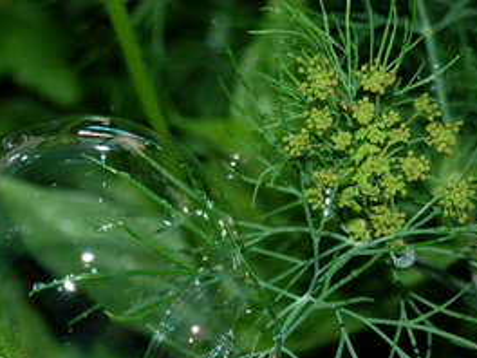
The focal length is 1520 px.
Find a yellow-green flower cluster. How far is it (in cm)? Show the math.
Pixel: (371, 147)
Endpoints: (295, 78), (465, 221)
Apparent size = sqrt((465 - 295)^2 + (221 - 78)^2) = 222 px
True size: about 4.9 cm
Depth = focal length * true size / apparent size = 1520 * 4.9 / 222 = 33.5 cm
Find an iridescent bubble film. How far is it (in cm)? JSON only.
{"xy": [96, 281], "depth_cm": 36.3}
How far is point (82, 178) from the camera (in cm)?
36.3
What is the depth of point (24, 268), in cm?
36.4
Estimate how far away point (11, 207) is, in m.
0.374
